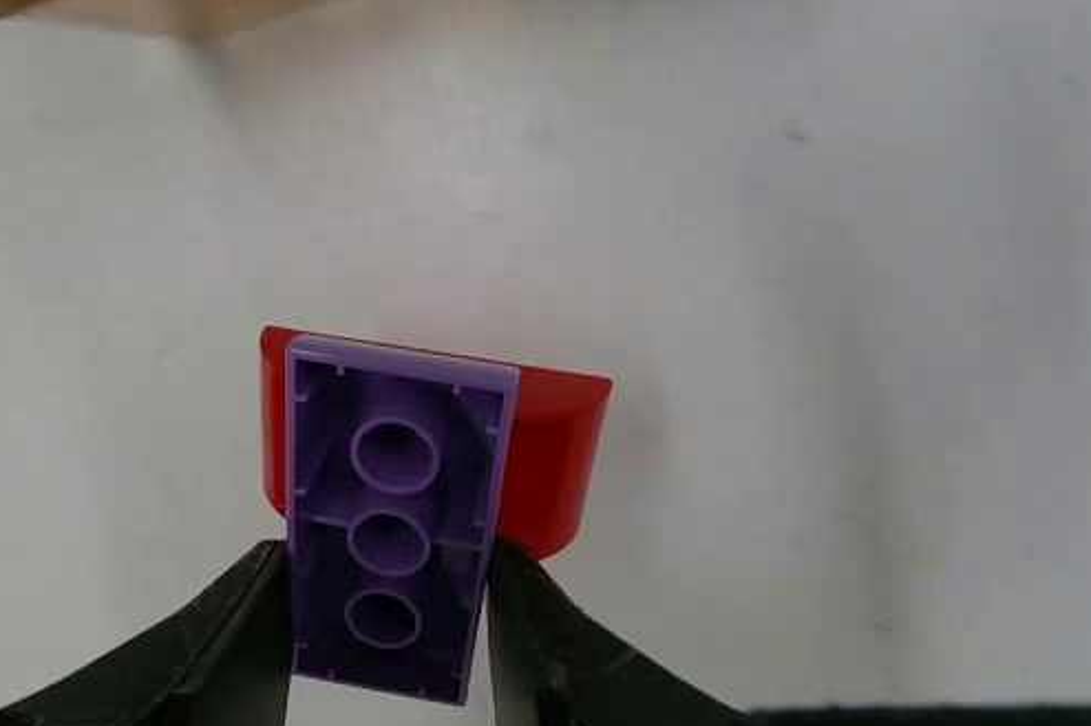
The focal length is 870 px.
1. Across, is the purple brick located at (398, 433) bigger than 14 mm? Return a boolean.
True
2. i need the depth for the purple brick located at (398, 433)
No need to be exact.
5 in.
